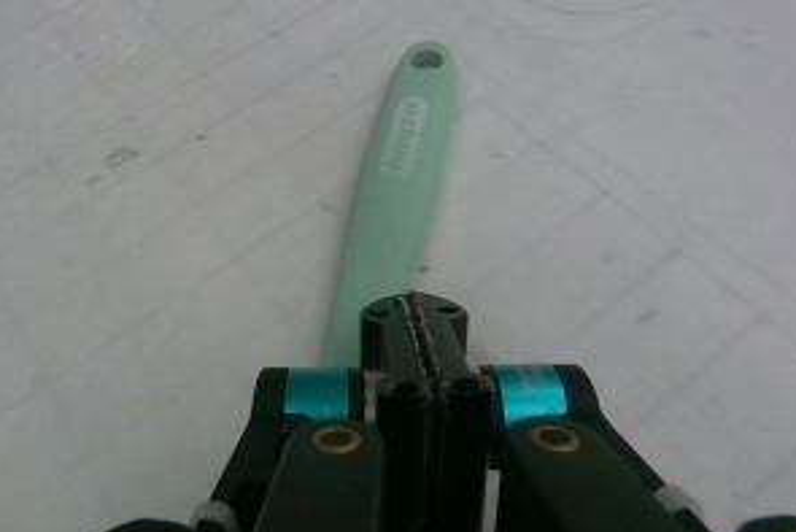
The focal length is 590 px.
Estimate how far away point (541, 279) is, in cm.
11.5
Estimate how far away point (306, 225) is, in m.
0.13
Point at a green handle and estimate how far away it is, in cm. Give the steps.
Location: (400, 171)
Opposite edges: (353, 196), (429, 215)
Apparent span = sqrt((429 - 353)**2 + (215 - 196)**2) = 78 px
Real span ~ 1.7 cm
Distance = focal length * real span / apparent span = 590 * 1.7 / 78 = 12.9 cm
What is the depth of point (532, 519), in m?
0.06
